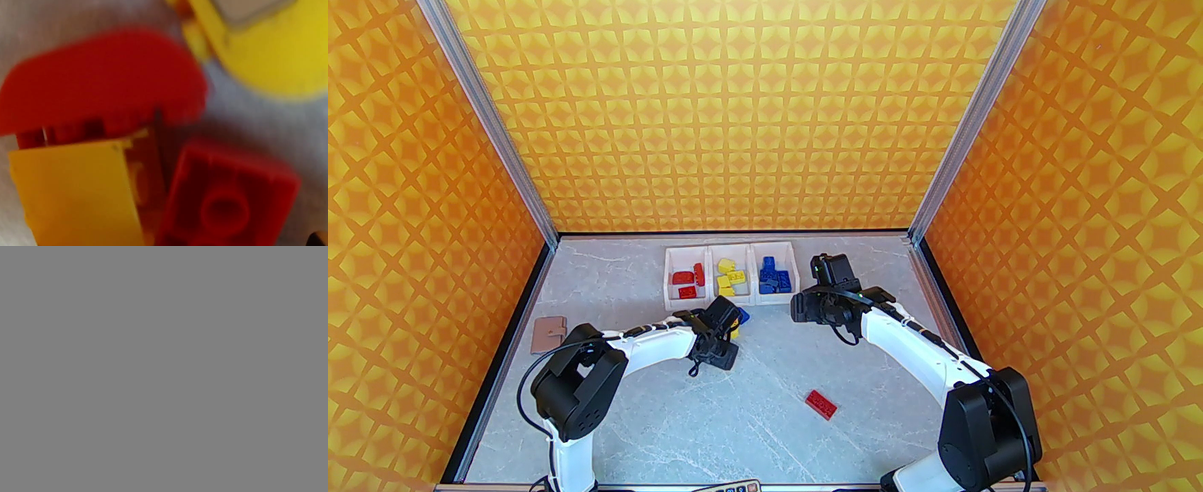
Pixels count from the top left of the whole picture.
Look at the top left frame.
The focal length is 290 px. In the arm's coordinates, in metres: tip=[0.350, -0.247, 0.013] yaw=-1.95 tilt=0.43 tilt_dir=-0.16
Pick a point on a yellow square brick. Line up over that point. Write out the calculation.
Yellow square brick: pixel (80, 192)
Where the gripper would land: (191, 233)
Offset right in the image ≈ -0.025 m
Offset up in the image ≈ 0.025 m
Image right, in the arm's axes = (cos(yaw), sin(yaw)) = (cos(-1.95), sin(-1.95)) = (-0.370, -0.929)
Image up, in the arm's axes = (-sin(yaw), cos(yaw)) = (0.929, -0.370)
Move = offset right × image right + offset up × image up = -0.025 × (-0.370, -0.929) + 0.025 × (0.929, -0.370) = (0.032, 0.014) m
New position = tip + move = (0.350, -0.247) + (0.032, 0.014) = (0.382, -0.233) m
Length of the move = √(0.032² + 0.014²) = 0.035 m
Already lined up (within 0.02 m)? 0.035 ≥ 0.02, so no
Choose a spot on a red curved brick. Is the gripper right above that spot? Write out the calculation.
Red curved brick: pixel (102, 78)
Where the gripper would land: (191, 233)
Offset right in the image ≈ -0.017 m
Offset up in the image ≈ 0.053 m
Image right, in the arm's axes = (cos(yaw), sin(yaw)) = (cos(-1.95), sin(-1.95)) = (-0.370, -0.929)
Image up, in the arm's axes = (-sin(yaw), cos(yaw)) = (0.929, -0.370)
Move = offset right × image right + offset up × image up = -0.017 × (-0.370, -0.929) + 0.053 × (0.929, -0.370) = (0.056, -0.004) m
New position = tip + move = (0.350, -0.247) + (0.056, -0.004) = (0.406, -0.251) m
Length of the move = √(0.056² + (-0.004)²) = 0.056 m
Lined up (within 0.02 m)? 0.056 ≥ 0.02, so no
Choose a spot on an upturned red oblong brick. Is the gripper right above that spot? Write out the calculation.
Upturned red oblong brick: pixel (212, 214)
Where the gripper would land: (191, 233)
Offset right in the image ≈ 0.008 m
Offset up in the image ≈ 0.016 m
Image right, in the arm's axes = (cos(yaw), sin(yaw)) = (cos(-1.95), sin(-1.95)) = (-0.370, -0.929)
Image up, in the arm's axes = (-sin(yaw), cos(yaw)) = (0.929, -0.370)
Move = offset right × image right + offset up × image up = 0.008 × (-0.370, -0.929) + 0.016 × (0.929, -0.370) = (0.012, -0.013) m
New position = tip + move = (0.350, -0.247) + (0.012, -0.013) = (0.362, -0.260) m
Length of the move = √(0.012² + (-0.013)²) = 0.018 m
Lined up (within 0.02 m)? 0.018 < 0.02, so yes
